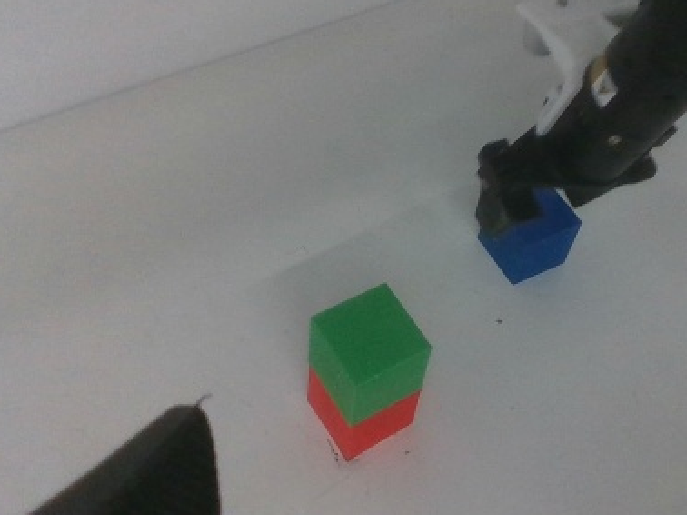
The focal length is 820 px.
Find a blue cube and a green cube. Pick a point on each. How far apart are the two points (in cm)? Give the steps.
Blue cube: pixel (531, 248), depth: about 58.6 cm
Green cube: pixel (369, 344), depth: about 45.3 cm
Difference across the image: about 11.6 cm
Depth difference = 58.6 - 45.3 = 13.3 cm
Total distance = sqrt(difference across the image^2 + depth difference^2) = sqrt(11.6^2 + 13.3^2) = 17.6 cm
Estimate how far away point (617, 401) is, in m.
0.564
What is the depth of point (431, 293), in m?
0.599
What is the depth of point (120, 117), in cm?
66.8
